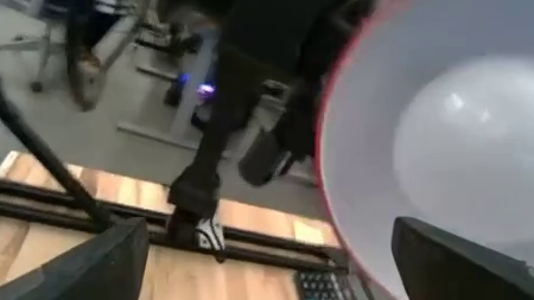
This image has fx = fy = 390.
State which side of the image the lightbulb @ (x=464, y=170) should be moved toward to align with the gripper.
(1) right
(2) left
2
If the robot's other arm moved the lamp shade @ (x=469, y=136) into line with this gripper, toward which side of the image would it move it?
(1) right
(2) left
2
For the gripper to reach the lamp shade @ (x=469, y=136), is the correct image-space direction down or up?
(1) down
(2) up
2
